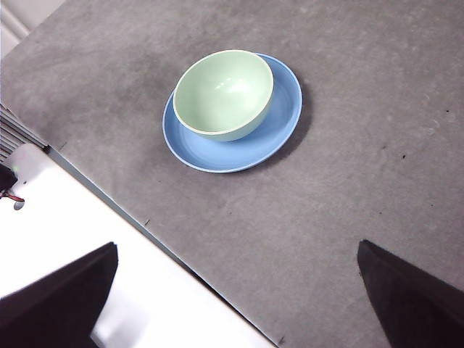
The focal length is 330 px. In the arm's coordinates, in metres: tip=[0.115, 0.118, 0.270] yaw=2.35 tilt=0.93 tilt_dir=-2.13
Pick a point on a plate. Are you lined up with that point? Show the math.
Plate: at (282, 117)
Going straight down, the gripper lands at: (309, 320)
Offset right in the image ≈ -0.009 m
Offset up in the image ≈ 0.251 m
Image right, in the arm's axes = (cos(yaw), sin(yaw)) = (cos(2.35), sin(2.35)) = (-0.703, 0.711)
Image up, in the arm's axes = (-sin(yaw), cos(yaw)) = (-0.711, -0.703)
Move = offset right · image right + offset up · image up = -0.009 · (-0.703, 0.711) + 0.251 · (-0.711, -0.703) = (-0.172, -0.183) m
Goal = tip + move = (0.115, 0.118) + (-0.172, -0.183) = (-0.057, -0.065) m
Distance to move = √((-0.172)² + (-0.183)²) = 0.251 m
Lined up (within 0.02 m)? 0.251 ≥ 0.02, so no
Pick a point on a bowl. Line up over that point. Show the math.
Bowl: at (223, 90)
Going straight down, the gripper lands at: (309, 320)
Offset right in the image ≈ -0.089 m
Offset up in the image ≈ 0.306 m
Image right, in the arm's axes = (cos(yaw), sin(yaw)) = (cos(2.35), sin(2.35)) = (-0.703, 0.711)
Image up, in the arm's axes = (-sin(yaw), cos(yaw)) = (-0.711, -0.703)
Move = offset right · image right + offset up · image up = -0.089 · (-0.703, 0.711) + 0.306 · (-0.711, -0.703) = (-0.155, -0.278) m
Goal = tip + move = (0.115, 0.118) + (-0.155, -0.278) = (-0.040, -0.160) m
Distance to move = √((-0.155)² + (-0.278)²) = 0.318 m
Lined up to begin with (within 0.02 m)? 0.318 ≥ 0.02, so no
